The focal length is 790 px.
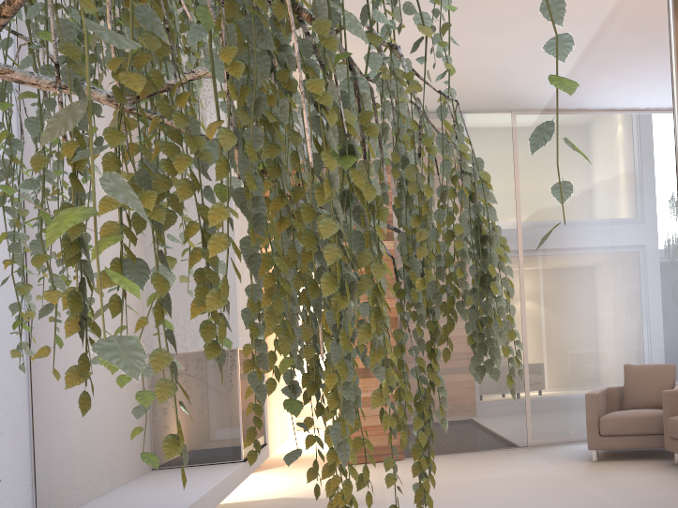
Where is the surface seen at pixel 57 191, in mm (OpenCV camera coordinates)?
(-534, -113, 1737)

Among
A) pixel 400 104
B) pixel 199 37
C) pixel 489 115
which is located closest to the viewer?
pixel 199 37

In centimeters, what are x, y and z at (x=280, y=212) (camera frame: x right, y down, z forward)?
(-6, -4, 91)

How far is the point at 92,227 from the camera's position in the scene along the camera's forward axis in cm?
329

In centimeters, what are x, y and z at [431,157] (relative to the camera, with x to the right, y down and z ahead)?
(13, -14, 114)

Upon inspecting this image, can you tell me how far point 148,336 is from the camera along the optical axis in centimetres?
323

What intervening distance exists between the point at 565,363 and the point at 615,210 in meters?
0.68

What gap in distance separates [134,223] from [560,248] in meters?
2.62

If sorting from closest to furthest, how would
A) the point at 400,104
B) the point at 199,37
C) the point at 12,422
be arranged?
1. the point at 199,37
2. the point at 400,104
3. the point at 12,422

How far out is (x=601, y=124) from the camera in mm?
3274

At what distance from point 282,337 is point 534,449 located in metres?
2.55

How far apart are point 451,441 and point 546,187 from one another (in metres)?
1.12

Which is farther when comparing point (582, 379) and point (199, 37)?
point (582, 379)

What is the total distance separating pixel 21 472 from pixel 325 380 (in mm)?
2377

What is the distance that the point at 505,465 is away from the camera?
3.10 m

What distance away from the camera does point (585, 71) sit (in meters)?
3.31

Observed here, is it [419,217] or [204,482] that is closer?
[419,217]

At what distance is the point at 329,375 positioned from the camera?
3.50 feet

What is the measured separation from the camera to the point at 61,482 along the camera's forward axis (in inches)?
125

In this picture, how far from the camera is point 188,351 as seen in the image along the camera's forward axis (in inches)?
127

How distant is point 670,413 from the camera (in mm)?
3097

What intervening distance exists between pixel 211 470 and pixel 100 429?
1.40 feet

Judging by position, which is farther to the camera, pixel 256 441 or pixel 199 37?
pixel 256 441
